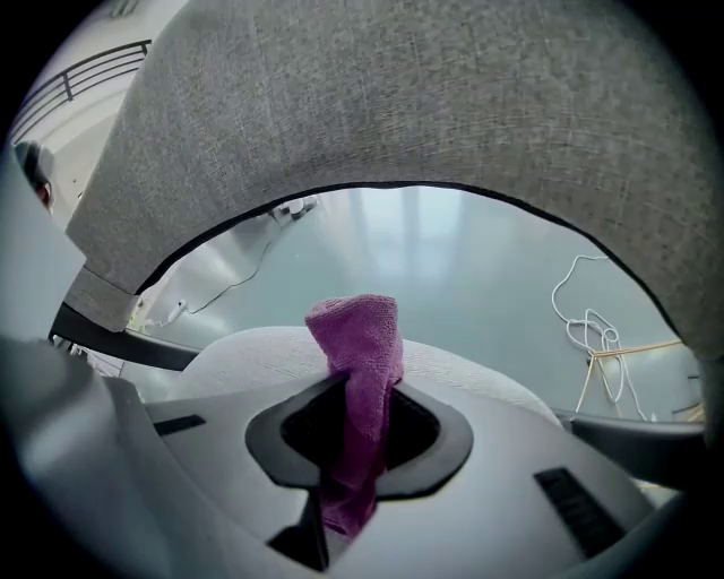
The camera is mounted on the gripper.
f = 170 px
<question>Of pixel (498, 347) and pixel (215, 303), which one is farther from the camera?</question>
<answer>Pixel (215, 303) is further.</answer>
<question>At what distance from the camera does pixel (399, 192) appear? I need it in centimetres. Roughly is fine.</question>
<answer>118 cm, roughly.</answer>
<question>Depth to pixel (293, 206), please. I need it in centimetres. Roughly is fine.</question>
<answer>125 cm.</answer>
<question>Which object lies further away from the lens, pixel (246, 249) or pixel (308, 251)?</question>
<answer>Pixel (246, 249) is farther.</answer>
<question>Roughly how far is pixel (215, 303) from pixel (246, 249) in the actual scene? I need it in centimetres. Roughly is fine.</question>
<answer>Roughly 52 cm.</answer>
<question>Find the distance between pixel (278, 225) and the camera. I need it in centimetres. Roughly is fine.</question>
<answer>Approximately 130 cm.</answer>
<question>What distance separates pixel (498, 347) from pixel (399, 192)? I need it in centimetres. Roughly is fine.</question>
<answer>~117 cm</answer>
